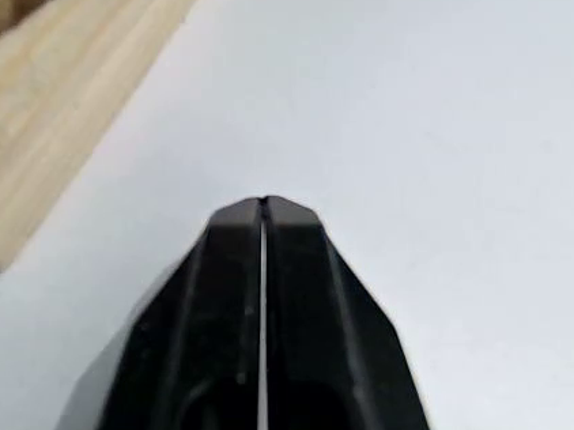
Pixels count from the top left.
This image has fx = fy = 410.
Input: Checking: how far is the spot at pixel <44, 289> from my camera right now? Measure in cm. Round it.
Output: 8 cm or so.
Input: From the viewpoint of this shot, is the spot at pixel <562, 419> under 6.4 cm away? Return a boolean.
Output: false
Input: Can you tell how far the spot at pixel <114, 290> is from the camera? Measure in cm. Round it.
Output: Maybe 9 cm.
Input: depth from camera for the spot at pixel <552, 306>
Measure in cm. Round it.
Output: I'd say 11 cm.
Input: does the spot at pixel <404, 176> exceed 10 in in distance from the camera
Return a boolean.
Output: false
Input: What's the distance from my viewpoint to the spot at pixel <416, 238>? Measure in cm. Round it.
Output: The camera is 12 cm from the spot at pixel <416, 238>.
